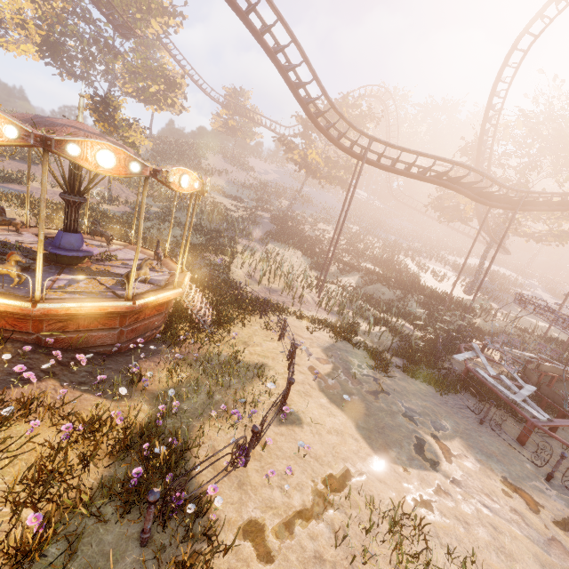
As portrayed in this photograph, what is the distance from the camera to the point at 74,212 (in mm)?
9172

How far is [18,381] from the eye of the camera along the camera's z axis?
5898mm

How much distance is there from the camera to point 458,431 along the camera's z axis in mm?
8852

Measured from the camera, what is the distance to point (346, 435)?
23.9 ft

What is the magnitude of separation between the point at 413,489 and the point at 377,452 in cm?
101

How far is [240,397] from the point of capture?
7516mm

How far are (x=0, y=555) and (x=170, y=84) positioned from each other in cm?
4317

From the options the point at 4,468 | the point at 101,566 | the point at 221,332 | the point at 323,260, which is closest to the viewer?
the point at 101,566

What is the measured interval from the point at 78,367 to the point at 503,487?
11.0m

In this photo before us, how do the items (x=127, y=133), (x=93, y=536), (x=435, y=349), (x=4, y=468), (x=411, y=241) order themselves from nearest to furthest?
(x=93, y=536) → (x=4, y=468) → (x=435, y=349) → (x=127, y=133) → (x=411, y=241)

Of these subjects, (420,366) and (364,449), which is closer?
(364,449)

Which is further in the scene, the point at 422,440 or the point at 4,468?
the point at 422,440

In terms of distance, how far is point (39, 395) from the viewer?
5730mm

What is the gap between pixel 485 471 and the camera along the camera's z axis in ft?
24.4

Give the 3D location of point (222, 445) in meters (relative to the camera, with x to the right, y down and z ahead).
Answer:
(-1.28, 3.34, 5.88)

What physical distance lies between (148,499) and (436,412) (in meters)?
9.13

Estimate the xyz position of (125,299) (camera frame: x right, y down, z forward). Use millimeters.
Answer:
(-4323, 400, 7750)

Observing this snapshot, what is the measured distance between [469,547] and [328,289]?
630 inches

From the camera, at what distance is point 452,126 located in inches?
2908

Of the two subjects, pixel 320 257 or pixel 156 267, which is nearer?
pixel 156 267

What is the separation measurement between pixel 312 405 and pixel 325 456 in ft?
5.37

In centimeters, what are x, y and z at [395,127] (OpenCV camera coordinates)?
(2484, -3521, 6384)

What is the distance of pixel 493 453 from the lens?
27.2ft
